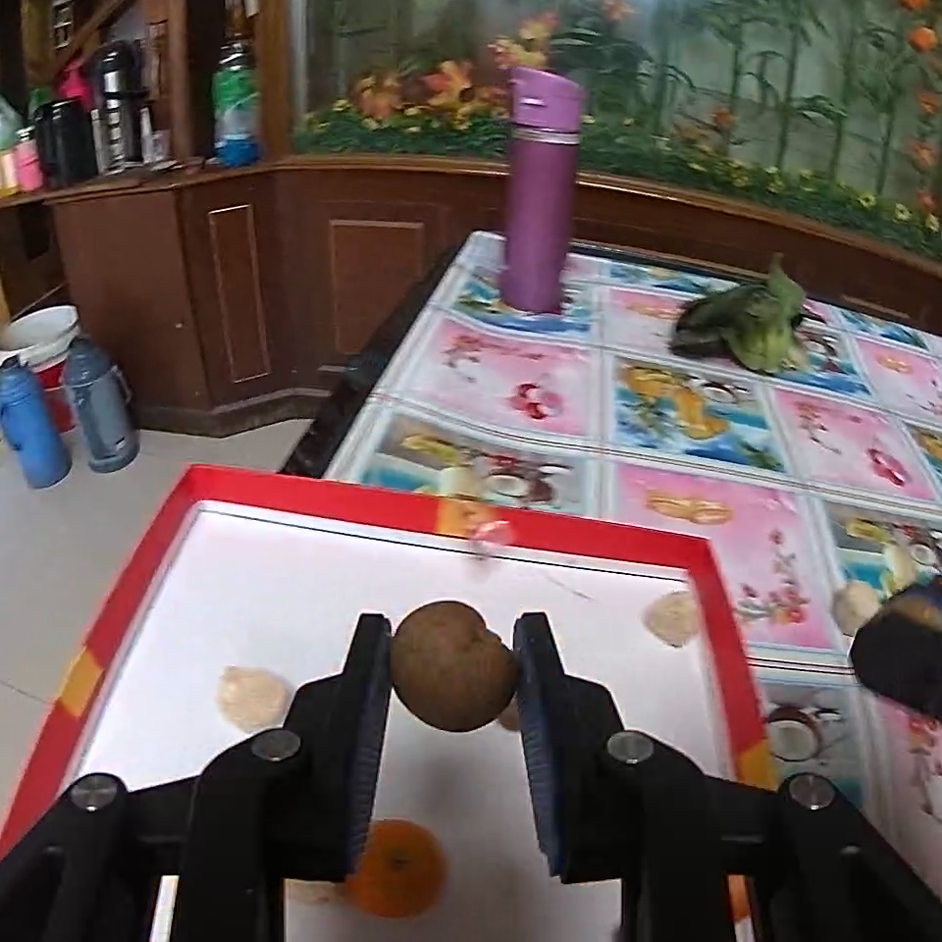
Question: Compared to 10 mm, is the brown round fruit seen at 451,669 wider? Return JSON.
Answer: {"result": true}

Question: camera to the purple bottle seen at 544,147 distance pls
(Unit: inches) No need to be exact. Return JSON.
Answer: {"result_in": 18}

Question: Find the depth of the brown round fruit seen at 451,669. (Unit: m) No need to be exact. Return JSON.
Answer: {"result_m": 0.11}

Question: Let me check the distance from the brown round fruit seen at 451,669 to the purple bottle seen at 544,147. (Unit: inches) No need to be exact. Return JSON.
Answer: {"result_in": 19}

